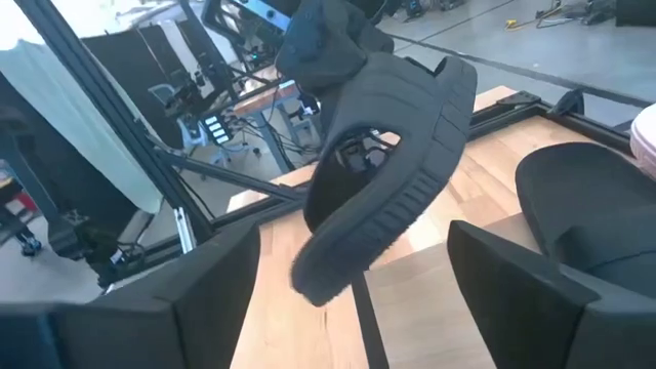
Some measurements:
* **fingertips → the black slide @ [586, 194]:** 7.7 in
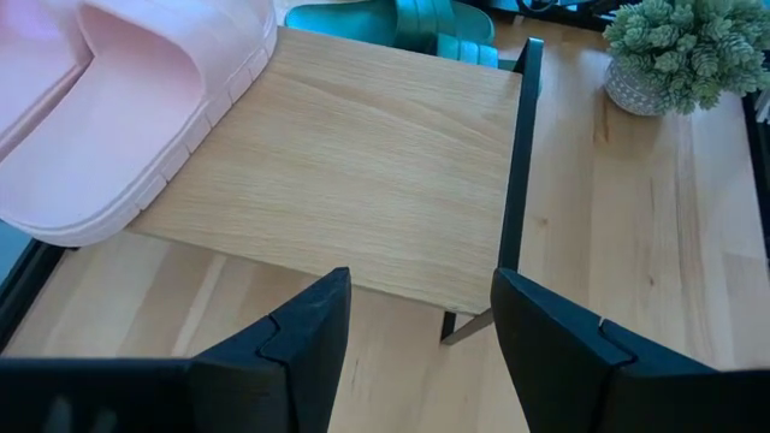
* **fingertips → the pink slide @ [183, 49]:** 8.7 in
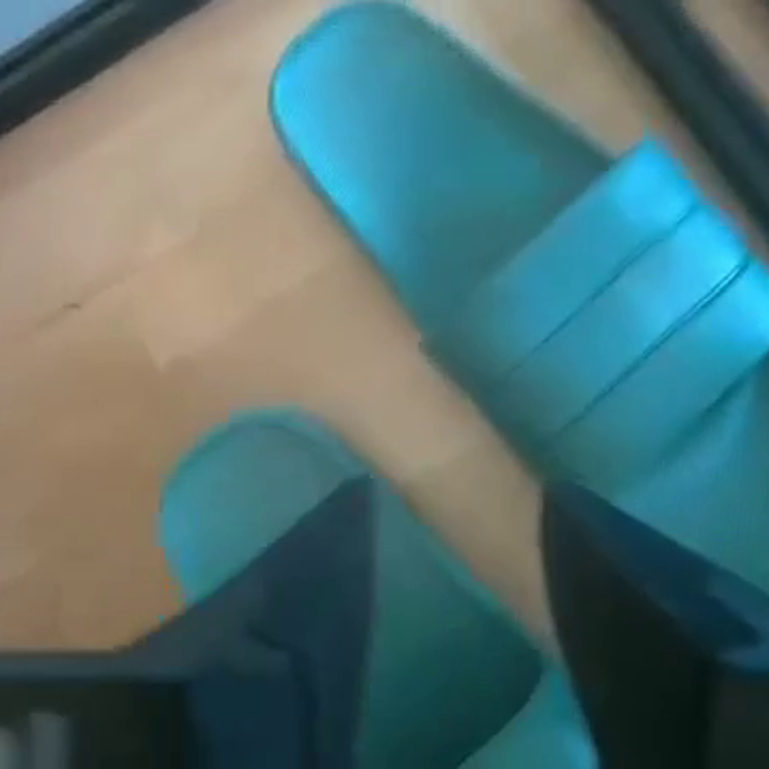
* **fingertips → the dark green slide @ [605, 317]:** 4.6 in
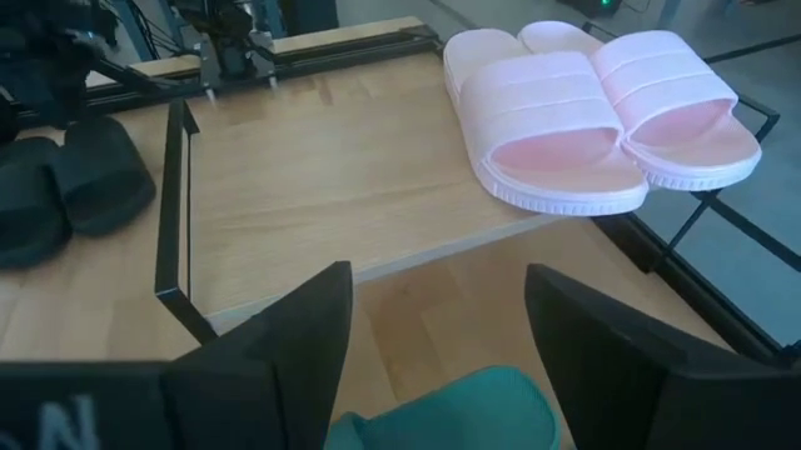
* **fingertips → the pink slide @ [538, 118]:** 7.7 in
